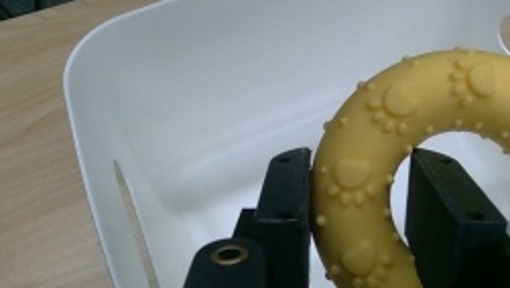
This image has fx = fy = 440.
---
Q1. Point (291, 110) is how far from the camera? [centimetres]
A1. The camera is 34 cm from point (291, 110).

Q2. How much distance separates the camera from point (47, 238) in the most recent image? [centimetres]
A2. Somewhere near 33 cm.

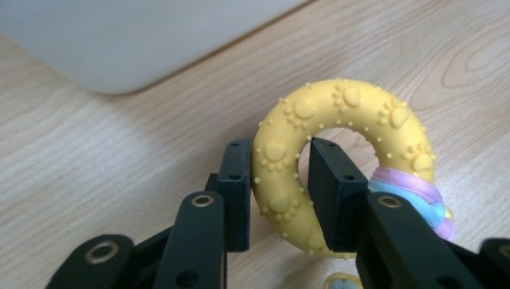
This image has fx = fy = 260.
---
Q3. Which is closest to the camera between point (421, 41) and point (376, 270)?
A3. Point (376, 270), it seems.

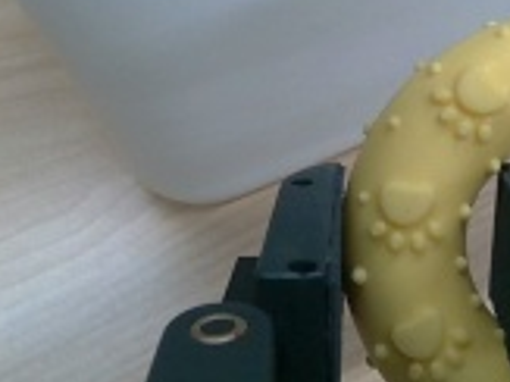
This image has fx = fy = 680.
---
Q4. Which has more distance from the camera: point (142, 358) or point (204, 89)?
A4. I think point (142, 358).

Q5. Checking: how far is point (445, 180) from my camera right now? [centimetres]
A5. Maybe 9 cm.

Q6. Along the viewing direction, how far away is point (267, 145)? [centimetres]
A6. The camera is 23 cm from point (267, 145).

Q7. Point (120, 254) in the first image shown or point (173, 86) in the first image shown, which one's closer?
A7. point (120, 254) in the first image shown

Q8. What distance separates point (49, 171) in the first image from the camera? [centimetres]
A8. 36 cm.

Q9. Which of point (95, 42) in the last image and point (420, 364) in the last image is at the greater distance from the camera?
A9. Point (95, 42) in the last image is the more distant one.

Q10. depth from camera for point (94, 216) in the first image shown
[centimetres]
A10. 18 cm or so.

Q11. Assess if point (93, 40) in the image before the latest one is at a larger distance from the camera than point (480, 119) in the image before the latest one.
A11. nope

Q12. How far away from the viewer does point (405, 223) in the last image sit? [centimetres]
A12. That's 9 cm.

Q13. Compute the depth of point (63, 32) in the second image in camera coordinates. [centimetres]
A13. 10 cm.

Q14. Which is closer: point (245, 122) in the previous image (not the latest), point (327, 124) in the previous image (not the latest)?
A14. Looks like point (327, 124) in the previous image (not the latest).

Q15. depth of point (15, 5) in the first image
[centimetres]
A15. The depth is 136 cm.

